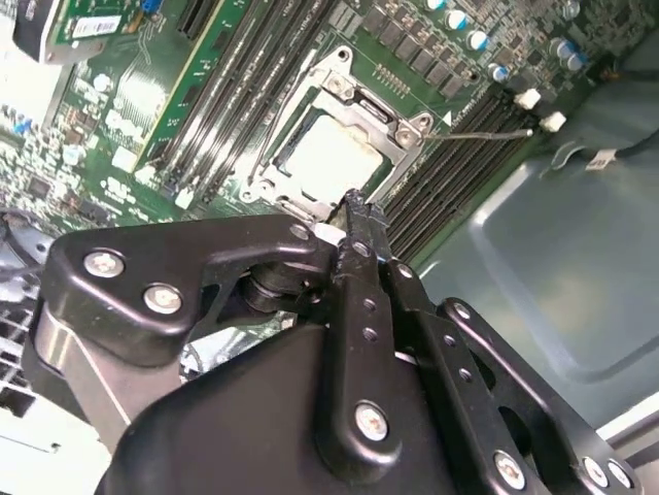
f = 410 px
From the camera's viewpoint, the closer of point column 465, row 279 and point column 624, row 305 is point column 624, row 305.
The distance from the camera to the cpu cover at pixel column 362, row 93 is twenty-one centimetres.
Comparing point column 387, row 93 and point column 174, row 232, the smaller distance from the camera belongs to point column 174, row 232.
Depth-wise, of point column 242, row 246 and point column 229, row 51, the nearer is point column 242, row 246.
